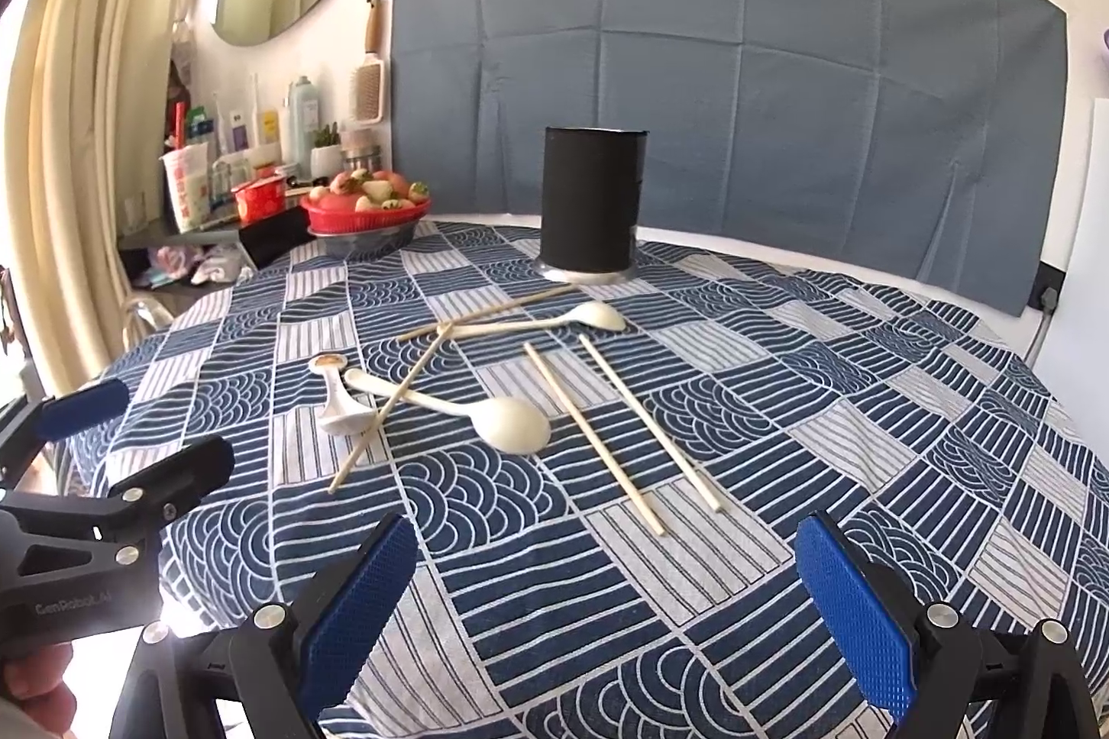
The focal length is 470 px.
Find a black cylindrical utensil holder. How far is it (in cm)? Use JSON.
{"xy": [594, 169], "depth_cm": 41.7}
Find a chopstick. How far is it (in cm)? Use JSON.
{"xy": [564, 399], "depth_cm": 28.9}
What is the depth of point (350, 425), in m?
0.216
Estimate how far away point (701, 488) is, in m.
0.230
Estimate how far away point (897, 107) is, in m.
0.494
